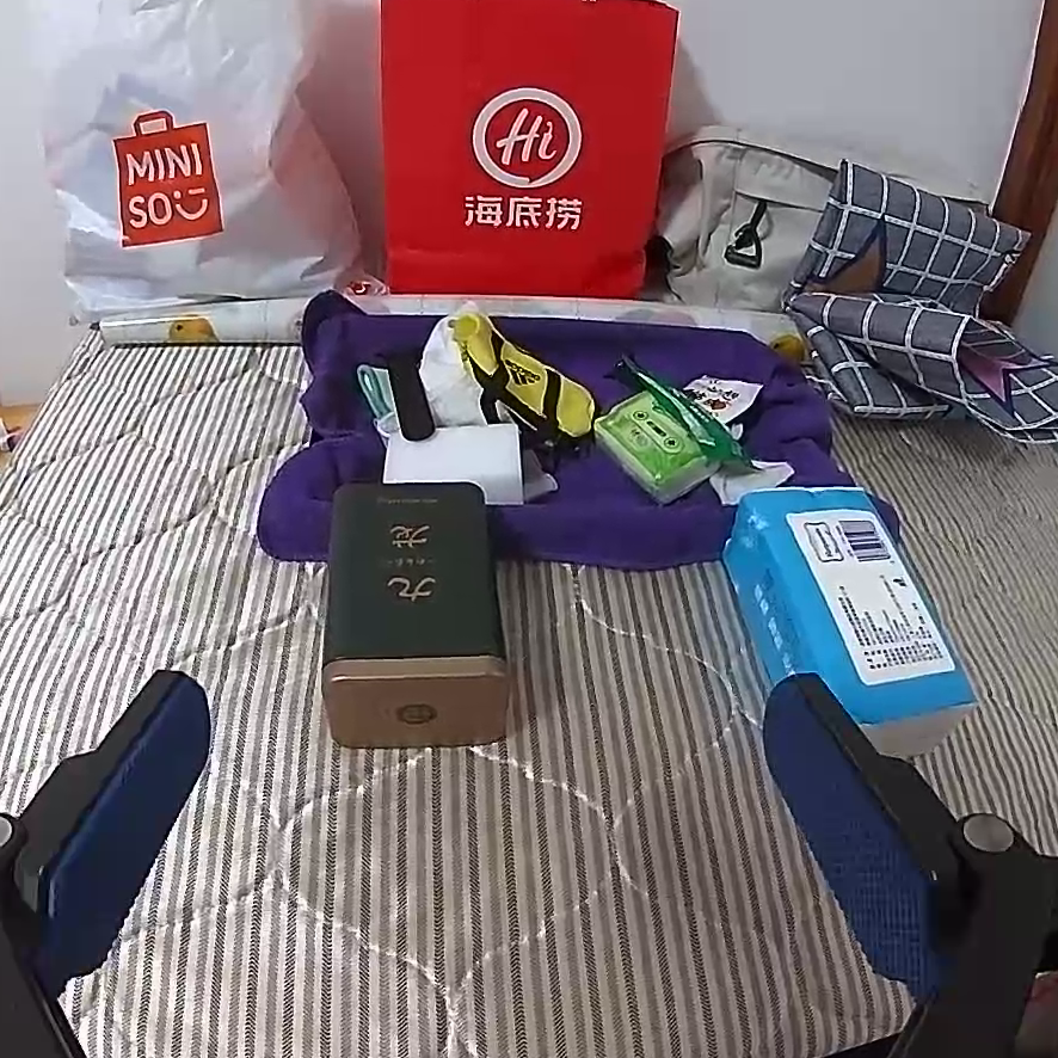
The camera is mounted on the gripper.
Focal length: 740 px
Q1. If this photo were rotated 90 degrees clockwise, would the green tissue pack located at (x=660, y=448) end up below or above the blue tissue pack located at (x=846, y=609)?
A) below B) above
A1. B) above

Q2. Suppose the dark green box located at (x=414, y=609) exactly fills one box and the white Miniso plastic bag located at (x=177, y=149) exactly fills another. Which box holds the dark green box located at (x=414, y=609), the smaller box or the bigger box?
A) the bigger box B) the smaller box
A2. B) the smaller box

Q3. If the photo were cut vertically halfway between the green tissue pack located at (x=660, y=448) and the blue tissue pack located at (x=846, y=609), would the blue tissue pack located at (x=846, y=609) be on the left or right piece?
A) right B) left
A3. A) right

